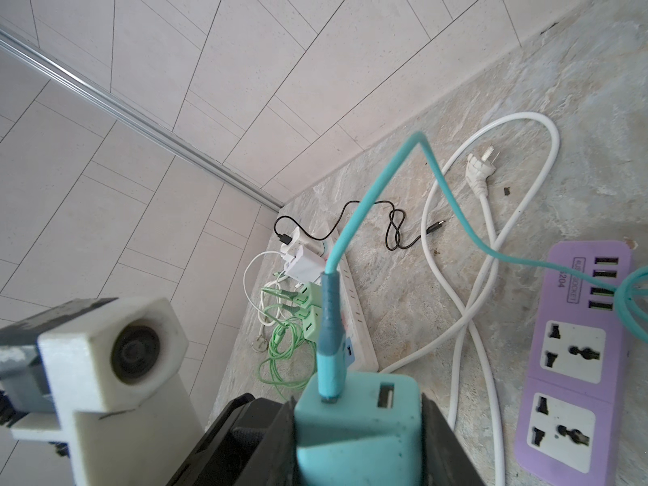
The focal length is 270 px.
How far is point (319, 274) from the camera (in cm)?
46.8
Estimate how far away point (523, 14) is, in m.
0.38
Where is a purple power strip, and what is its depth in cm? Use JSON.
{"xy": [574, 387], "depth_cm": 18.0}
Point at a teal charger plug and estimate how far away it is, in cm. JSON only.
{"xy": [357, 436], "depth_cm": 7.7}
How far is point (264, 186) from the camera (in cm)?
85.9
